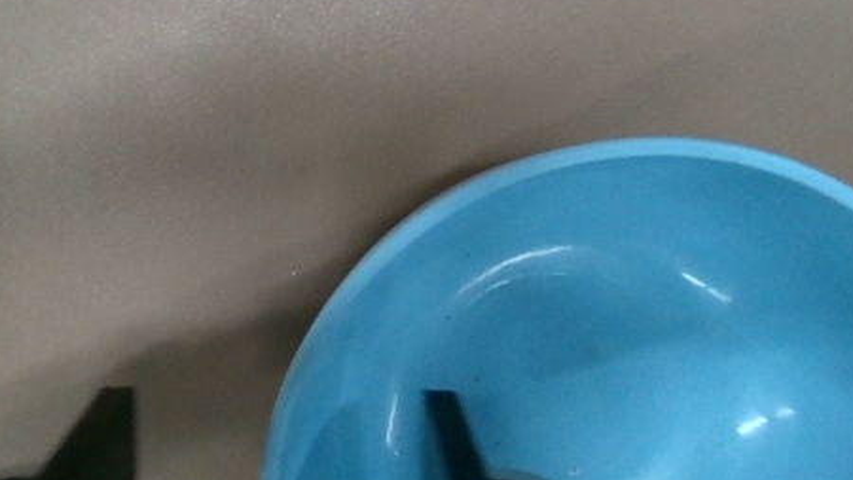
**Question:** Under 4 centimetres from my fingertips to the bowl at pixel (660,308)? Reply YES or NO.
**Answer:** NO

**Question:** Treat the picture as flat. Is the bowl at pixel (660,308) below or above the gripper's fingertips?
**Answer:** above

